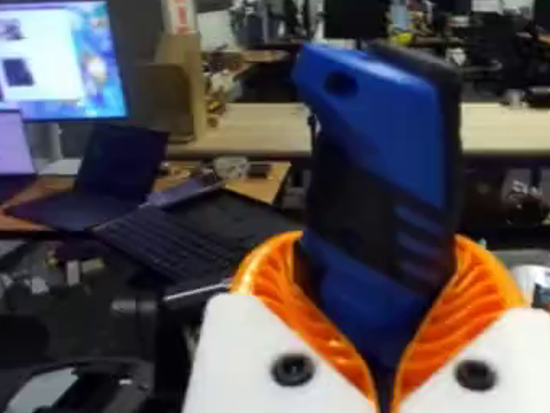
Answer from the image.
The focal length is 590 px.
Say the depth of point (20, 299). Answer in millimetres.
2850mm.
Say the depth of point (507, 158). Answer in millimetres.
2080mm.
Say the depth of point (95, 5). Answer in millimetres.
1915mm.
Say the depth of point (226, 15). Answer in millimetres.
5194mm.
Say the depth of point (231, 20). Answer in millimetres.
5218mm.
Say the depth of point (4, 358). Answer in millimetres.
1605mm.
